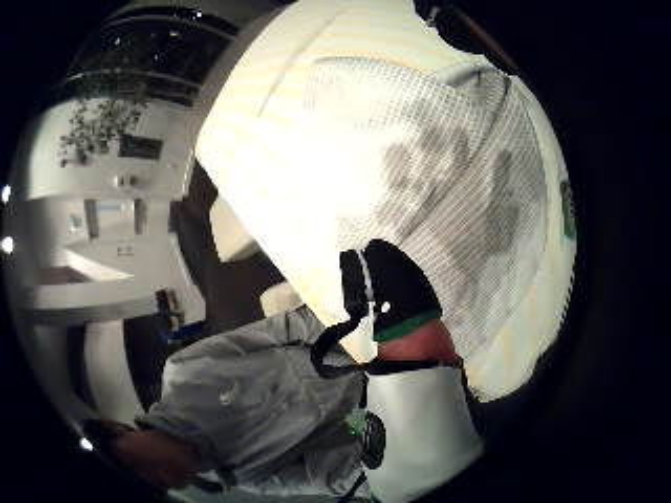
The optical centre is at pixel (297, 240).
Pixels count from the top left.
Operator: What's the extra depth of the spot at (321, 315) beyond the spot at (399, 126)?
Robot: roughly 4.3in
